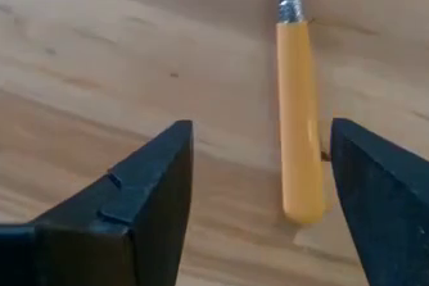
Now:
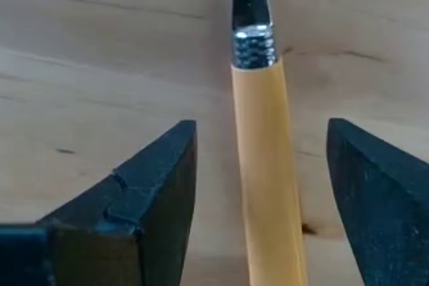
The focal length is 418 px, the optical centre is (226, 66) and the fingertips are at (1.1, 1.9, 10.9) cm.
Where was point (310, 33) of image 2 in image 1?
[327, 12]
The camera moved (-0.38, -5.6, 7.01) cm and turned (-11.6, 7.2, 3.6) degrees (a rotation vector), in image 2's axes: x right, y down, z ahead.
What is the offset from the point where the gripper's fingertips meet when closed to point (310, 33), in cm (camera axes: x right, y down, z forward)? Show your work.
Match in image 1: (327, 12)
Lens distortion: small
Without the rotation = (327, 12) rotated by (11.6, -7.2, -3.6) degrees = (270, -80)
Parallax in y = -80 - 33 = -113 px
Pixels from centre = -80 - 66 = -146 px
Depth = (focal length * move down - pixels from centre * move ahead) / parallax = (418 * (-5.6) - (-146) * 7.01) / (-113) = (-2340.8 - (-1023.46)) / (-113) = -1317.34 / (-113) = 11.7 cm
Right of the camera = (x - centre x) * depth / focal length = (310 - 226) * 11.7 / 418 = 2.4 cm
Down from the camera = (y - centre y) * depth / focal length = (33 - 66) * 11.7 / 418 = -0.9 cm
Offset = (right, down, depth) - fingertips = (2.4, -0.9, 11.7) - (1.1, 1.9, 10.9) = (1.3, -2.8, 0.8) cm
If I closed now, would that point be between the fingertips? no
